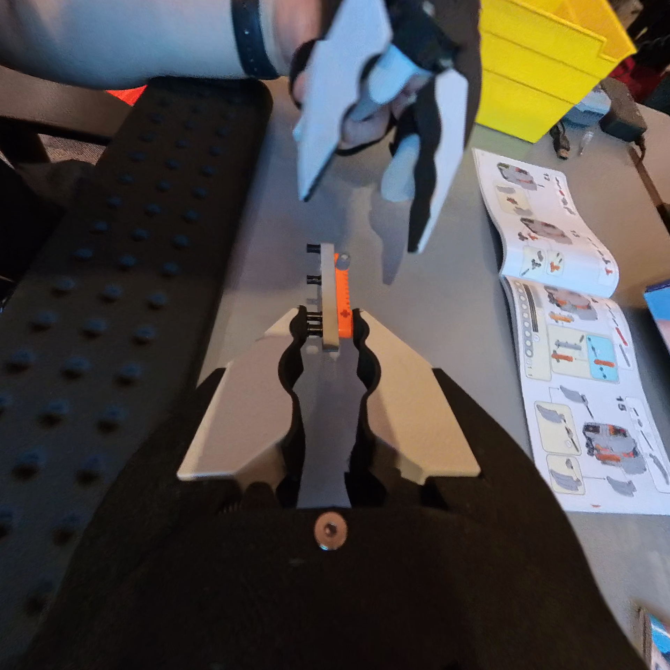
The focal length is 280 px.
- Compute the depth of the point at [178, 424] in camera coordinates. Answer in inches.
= 3.0
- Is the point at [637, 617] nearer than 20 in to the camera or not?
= yep
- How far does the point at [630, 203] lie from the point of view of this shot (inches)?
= 14.4
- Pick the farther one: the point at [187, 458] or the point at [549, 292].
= point at [549, 292]
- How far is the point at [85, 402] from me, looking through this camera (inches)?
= 5.3
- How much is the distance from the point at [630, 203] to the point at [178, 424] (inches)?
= 21.8
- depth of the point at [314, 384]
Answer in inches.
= 7.3
